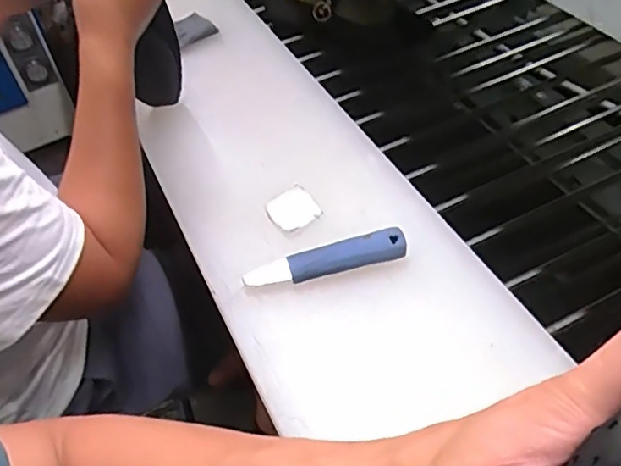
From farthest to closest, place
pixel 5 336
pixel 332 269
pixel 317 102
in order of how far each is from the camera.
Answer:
pixel 317 102, pixel 332 269, pixel 5 336

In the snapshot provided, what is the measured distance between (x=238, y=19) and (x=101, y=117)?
0.484 m

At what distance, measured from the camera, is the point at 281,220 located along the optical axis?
0.624m

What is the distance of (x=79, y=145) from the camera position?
58.6 centimetres

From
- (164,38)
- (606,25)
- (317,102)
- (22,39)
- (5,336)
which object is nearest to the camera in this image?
(606,25)

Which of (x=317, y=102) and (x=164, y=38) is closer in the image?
(x=164, y=38)

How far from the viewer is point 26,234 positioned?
1.506 ft

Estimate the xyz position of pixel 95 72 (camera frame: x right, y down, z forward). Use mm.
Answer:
(-209, -156, 573)

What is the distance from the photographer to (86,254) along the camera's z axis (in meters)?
0.517

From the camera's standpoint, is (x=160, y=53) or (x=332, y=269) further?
(x=160, y=53)

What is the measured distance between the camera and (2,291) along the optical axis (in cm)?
45.0

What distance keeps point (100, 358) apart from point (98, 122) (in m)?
0.275

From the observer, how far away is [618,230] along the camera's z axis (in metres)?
0.630

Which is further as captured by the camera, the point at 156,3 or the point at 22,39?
the point at 22,39

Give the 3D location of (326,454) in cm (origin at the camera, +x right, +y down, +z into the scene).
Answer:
(0.8, 11.3, 30.2)

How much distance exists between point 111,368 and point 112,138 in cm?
27.6

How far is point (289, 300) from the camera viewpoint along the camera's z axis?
55.8 cm

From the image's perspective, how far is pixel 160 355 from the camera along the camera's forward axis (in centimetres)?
71.2

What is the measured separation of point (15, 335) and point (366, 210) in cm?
34.1

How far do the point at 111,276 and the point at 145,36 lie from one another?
0.270m

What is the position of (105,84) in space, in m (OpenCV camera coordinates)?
(-0.199, -0.144, 0.573)

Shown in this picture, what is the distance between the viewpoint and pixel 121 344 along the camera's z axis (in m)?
0.690

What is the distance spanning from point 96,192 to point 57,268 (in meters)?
0.110
